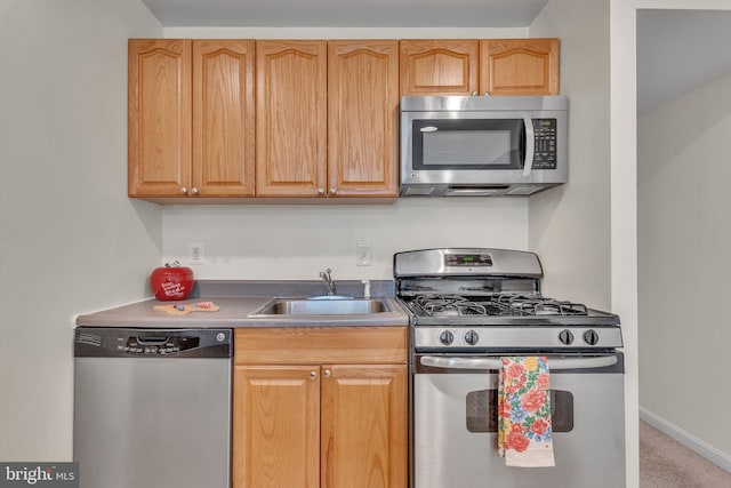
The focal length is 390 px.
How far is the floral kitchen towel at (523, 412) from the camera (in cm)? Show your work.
Edges: (522, 357), (527, 468)
Real size ~ 39.3 cm
Apparent size = sqrt((527 - 522)**2 + (468 - 357)**2) = 111 px
Distance from the camera = focal length * real size / apparent size = 390 * 39.3 / 111 = 138.1 cm
